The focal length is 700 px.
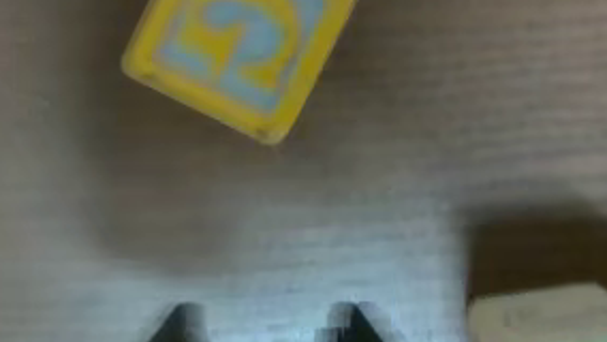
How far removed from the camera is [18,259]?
0.149 meters

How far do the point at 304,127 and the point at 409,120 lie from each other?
2.2 cm

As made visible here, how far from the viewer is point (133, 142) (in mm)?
147

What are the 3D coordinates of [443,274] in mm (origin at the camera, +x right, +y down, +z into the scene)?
(30, 22, 155)

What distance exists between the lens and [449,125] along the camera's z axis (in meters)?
0.150

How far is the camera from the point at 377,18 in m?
0.146

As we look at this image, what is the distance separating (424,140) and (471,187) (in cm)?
1.4

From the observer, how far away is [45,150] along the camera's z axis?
0.146 metres

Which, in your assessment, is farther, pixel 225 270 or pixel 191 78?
pixel 225 270

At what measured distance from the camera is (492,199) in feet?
0.501

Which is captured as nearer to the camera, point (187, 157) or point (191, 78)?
point (191, 78)

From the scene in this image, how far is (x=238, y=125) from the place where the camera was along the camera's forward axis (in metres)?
0.117

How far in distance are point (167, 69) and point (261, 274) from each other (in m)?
0.056

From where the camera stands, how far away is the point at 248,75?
0.116 meters

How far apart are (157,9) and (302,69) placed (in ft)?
0.087

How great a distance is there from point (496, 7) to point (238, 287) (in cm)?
8.1

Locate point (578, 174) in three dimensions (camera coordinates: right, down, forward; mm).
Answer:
(58, 0, 153)

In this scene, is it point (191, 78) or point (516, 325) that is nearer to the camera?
point (191, 78)

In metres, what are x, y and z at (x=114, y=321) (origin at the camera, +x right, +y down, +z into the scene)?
(-0.041, 0.032, 0.152)

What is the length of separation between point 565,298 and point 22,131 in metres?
0.119

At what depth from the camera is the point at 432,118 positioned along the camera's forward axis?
5.89 inches
